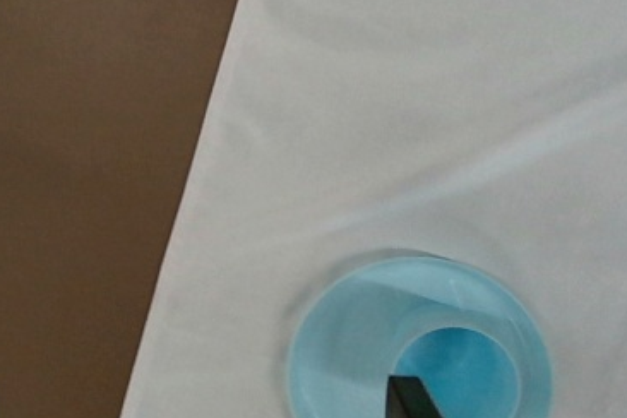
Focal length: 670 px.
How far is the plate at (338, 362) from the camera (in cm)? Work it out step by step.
Physical size ≈ 18.4 cm
Opposite edges: (290, 410), (539, 332)
Size in the image = √((539 - 290)² + (410 - 332)²) = 261 px
Depth = focal length · physical size / size in the image = 670 · 18.4 / 261 = 47.2 cm
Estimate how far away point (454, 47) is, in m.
0.456
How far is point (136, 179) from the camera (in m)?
0.504
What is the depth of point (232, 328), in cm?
50.0
